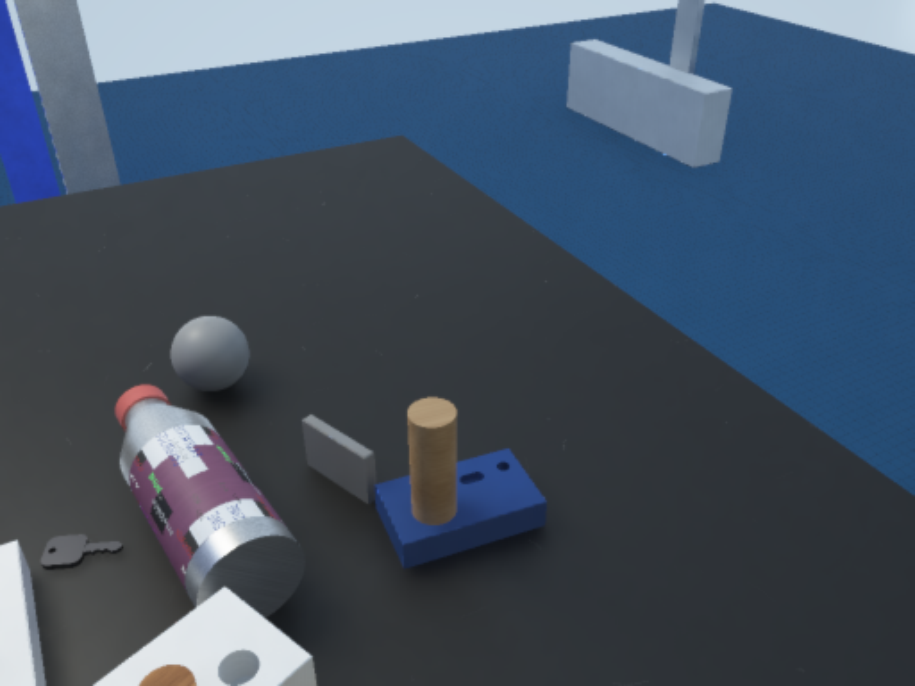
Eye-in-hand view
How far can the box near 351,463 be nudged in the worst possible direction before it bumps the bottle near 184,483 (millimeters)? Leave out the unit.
43

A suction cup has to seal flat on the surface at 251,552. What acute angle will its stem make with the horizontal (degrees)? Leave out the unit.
0

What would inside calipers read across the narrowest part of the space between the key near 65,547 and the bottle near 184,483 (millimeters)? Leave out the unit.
20

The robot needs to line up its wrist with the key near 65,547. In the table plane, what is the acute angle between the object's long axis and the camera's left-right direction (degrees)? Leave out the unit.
6

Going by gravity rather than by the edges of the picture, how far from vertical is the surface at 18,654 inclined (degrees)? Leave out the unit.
90

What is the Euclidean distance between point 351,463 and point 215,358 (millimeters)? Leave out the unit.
131

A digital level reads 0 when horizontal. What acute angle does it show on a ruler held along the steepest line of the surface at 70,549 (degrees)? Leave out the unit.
1

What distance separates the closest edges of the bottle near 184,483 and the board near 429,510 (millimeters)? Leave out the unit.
49

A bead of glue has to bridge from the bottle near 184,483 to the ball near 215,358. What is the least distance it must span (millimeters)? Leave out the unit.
28

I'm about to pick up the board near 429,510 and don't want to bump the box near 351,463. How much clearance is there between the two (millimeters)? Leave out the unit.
4

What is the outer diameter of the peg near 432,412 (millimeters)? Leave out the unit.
24

